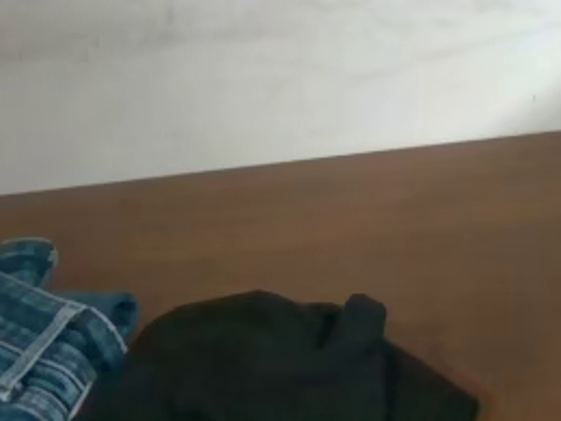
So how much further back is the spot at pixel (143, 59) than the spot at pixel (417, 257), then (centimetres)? Just about 14.7 centimetres.
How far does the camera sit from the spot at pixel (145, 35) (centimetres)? I'd say 59.6 centimetres.
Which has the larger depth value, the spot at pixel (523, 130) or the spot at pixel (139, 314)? Looks like the spot at pixel (523, 130).
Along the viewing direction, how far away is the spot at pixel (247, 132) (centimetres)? It's 62.5 centimetres away.
